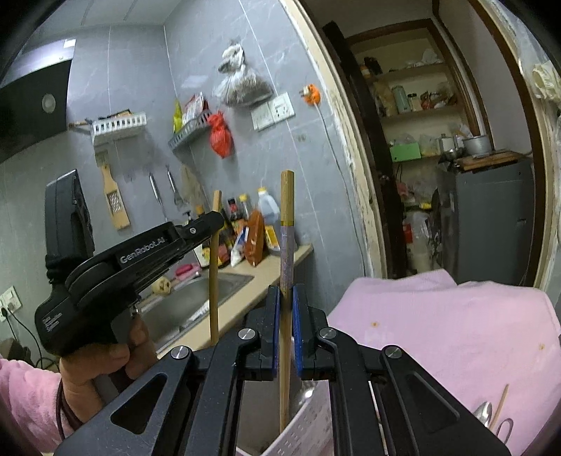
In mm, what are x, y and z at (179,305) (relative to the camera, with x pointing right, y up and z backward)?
(-421, -284, -785)

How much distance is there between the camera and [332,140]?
0.608 m

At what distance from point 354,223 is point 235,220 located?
1.611 ft

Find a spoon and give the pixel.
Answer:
(483,413)

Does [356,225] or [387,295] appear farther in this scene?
[356,225]

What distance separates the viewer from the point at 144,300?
757mm

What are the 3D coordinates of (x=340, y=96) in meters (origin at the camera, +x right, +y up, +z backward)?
(0.178, 0.426, -0.540)

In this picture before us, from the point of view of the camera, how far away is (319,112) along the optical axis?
0.582 metres

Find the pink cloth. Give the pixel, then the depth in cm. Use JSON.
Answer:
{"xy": [438, 322], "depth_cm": 26.7}

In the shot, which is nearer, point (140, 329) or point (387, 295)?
point (140, 329)

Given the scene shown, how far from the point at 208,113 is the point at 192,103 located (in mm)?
103

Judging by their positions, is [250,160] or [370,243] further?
[250,160]

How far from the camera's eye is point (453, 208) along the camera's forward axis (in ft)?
2.561

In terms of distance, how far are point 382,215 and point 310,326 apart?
72.0 centimetres

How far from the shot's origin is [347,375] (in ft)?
0.182

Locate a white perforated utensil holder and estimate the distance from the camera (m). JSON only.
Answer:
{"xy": [309, 421], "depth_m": 0.135}

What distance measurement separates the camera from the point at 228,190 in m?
0.937

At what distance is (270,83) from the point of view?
24.08 inches

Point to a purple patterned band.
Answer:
(286, 228)

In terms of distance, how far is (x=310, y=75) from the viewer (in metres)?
0.537

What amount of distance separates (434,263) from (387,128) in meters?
1.199
